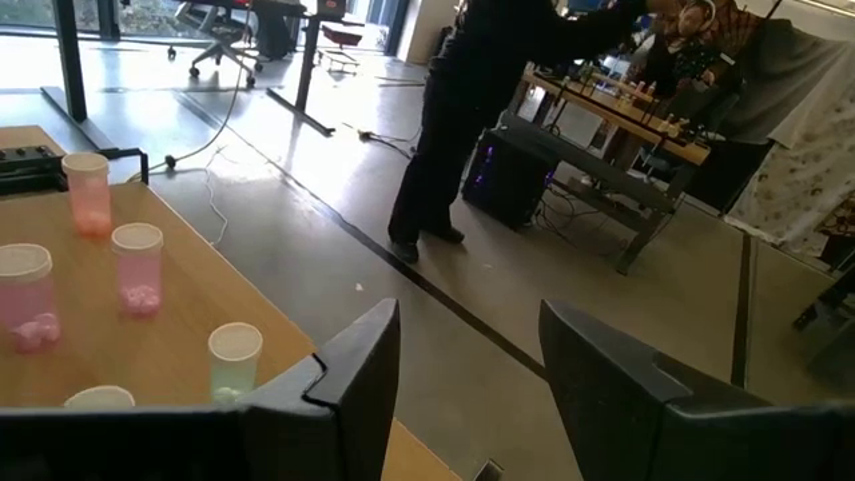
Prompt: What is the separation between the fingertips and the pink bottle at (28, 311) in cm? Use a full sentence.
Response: The straight-line distance between the gripper tips and the pink bottle at (28, 311) is 27.0 centimetres.

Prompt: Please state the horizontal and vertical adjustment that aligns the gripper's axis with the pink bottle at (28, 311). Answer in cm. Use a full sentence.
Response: The gripper should go 23.7 centimetres to the left and 6.5 centimetres down.

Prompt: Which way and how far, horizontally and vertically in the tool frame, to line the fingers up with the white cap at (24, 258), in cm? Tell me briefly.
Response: You'd move 23.1 centimetres to the left and 3.4 centimetres down.

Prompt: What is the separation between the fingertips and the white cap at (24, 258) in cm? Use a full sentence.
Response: The straight-line distance between the gripper tips and the white cap at (24, 258) is 26.0 centimetres.

